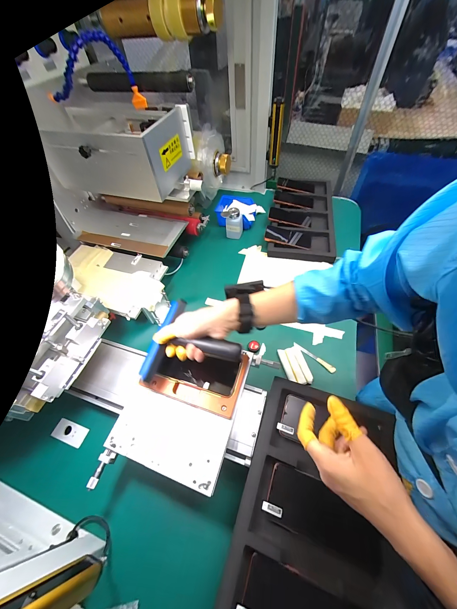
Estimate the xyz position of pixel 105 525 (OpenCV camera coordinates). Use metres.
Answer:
(-0.218, 0.391, 0.406)

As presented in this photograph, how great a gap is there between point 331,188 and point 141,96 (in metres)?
0.868

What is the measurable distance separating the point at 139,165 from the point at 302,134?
32.48 inches

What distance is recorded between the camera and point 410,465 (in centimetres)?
32.2

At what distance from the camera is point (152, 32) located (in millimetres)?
539

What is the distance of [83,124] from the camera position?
588 mm

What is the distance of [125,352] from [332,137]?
46.26 inches

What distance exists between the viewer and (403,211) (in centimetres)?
120.0

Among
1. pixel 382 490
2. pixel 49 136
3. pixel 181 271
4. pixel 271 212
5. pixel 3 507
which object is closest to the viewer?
pixel 382 490

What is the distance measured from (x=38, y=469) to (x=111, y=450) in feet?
0.717

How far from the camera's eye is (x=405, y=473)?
1.079 feet

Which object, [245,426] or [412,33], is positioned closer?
[245,426]

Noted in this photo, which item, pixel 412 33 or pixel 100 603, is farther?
pixel 412 33

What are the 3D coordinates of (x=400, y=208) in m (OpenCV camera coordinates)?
(0.901, -0.502, 1.198)

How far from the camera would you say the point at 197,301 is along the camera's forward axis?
2.278 ft

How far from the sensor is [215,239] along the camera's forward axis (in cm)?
81.6

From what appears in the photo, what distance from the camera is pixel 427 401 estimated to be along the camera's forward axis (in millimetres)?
286

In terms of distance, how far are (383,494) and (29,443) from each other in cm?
64.0

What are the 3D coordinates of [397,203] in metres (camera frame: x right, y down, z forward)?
(0.869, -0.519, 1.179)

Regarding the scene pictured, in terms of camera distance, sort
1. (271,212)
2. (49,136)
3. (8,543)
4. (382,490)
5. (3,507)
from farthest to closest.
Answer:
(271,212)
(49,136)
(3,507)
(8,543)
(382,490)

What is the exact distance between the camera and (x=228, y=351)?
1.158 feet

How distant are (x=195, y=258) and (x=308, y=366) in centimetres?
48.1

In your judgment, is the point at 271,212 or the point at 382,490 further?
the point at 271,212
